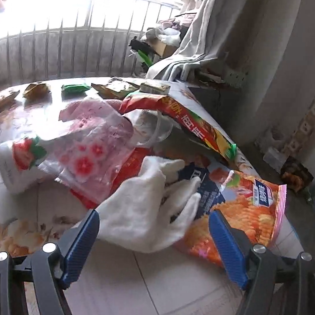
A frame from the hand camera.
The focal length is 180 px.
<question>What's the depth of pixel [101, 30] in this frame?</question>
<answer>1.500 m</answer>
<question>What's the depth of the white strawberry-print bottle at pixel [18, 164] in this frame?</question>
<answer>0.146 m</answer>
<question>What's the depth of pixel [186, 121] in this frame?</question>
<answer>0.248 m</answer>
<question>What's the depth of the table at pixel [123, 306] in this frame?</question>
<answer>0.122 m</answer>
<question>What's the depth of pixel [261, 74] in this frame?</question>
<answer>1.063 m</answer>
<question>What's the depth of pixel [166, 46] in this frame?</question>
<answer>1.250 m</answer>
